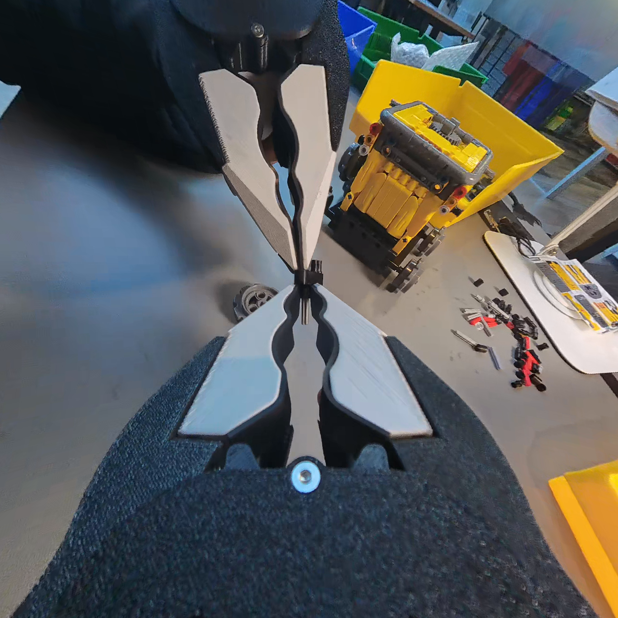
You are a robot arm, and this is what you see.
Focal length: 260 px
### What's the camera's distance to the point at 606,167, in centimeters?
386.1 centimeters.

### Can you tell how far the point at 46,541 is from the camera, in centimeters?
10.5 centimeters.

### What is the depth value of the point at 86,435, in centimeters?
12.7 centimeters.

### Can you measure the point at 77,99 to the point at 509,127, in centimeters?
61.2 centimeters.

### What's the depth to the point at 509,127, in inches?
17.9 inches.

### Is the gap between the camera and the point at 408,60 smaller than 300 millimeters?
No.

